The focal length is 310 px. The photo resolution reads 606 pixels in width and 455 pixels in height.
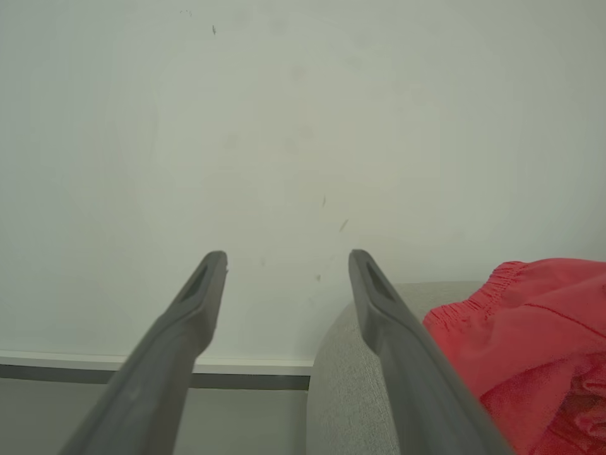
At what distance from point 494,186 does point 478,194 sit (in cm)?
2.5

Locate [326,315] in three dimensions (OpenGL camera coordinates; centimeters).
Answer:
(3.9, -15.1, -51.6)

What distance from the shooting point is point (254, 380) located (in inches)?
21.88

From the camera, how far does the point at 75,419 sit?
0.48 meters

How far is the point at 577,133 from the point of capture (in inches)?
16.62

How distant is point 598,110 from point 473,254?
9.81 inches

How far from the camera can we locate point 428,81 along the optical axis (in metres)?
0.40

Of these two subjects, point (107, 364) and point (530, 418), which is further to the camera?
point (107, 364)

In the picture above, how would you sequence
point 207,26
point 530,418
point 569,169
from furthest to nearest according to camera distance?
point 569,169, point 207,26, point 530,418

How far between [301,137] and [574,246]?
46.7 cm

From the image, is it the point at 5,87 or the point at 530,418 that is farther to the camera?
the point at 5,87

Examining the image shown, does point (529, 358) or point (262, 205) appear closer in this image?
point (529, 358)

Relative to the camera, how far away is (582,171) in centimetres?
44.0

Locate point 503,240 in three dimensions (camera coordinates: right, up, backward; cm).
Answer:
(31.1, -2.0, -47.5)

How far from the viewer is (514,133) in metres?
0.42

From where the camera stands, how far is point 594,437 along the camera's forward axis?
0.468 ft

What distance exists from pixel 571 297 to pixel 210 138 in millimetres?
401

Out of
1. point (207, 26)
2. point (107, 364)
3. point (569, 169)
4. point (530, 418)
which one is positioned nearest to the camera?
point (530, 418)

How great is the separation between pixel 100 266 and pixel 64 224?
0.263 feet

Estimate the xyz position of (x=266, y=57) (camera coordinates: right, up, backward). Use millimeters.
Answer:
(-45, 206, -385)

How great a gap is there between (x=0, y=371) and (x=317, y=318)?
626 millimetres

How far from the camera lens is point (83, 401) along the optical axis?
0.52 metres

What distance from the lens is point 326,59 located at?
38.8cm
